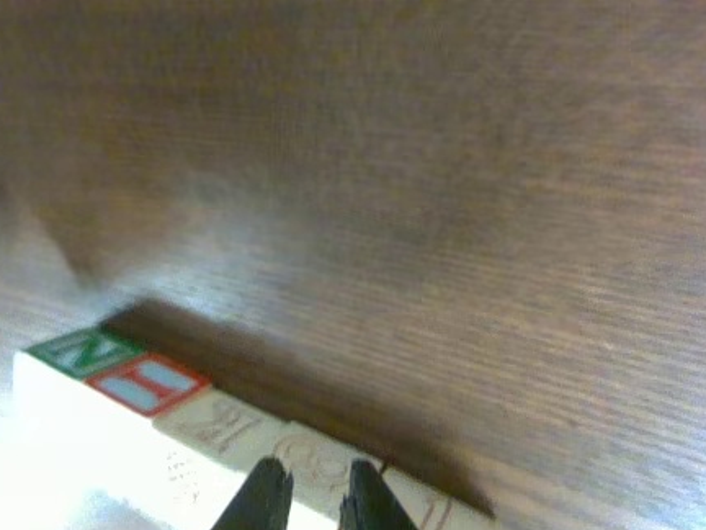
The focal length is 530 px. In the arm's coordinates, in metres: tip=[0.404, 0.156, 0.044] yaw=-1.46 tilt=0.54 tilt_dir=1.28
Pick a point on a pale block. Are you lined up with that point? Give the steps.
Pale block: at (456, 529)
Going straight down, the gripper lands at: (409, 385)
Gap right in the picture ≈ 0.017 m
Gap up in the picture ≈ -0.032 m
Picture right, in the arm's axes = (cos(yaw), sin(yaw)) = (cos(-1.46), sin(-1.46)) = (0.111, -0.994)
Picture up, in the arm's axes = (-sin(yaw), cos(yaw)) = (0.994, 0.111)
Move = gap right × picture right + gap up × picture up = 0.017 × (0.111, -0.994) + (-0.032) × (0.994, 0.111) = (-0.030, -0.020) m
Goal = tip + move = (0.404, 0.156) + (-0.030, -0.020) = (0.374, 0.136) m
Length of the move = √((-0.030)² + (-0.020)²) = 0.036 m
Lined up (within 0.02 m)? 0.036 ≥ 0.02, so no
